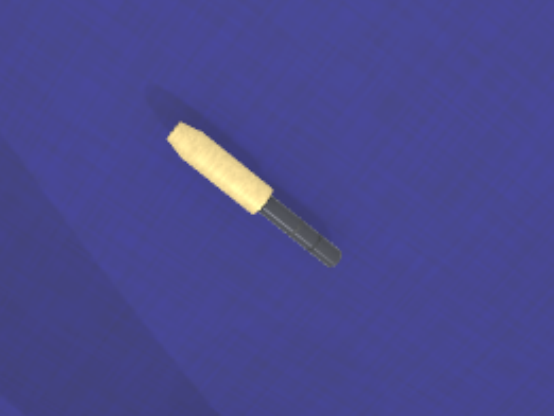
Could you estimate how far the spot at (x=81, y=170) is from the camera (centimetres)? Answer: 23.2 cm
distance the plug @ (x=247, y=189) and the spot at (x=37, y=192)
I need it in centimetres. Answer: 6.8 cm
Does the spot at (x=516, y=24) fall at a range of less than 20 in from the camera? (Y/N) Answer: Y
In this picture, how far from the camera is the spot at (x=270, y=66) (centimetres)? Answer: 21.9 cm
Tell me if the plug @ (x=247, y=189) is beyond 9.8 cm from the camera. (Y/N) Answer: Y
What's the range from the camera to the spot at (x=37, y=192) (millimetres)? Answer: 234 mm
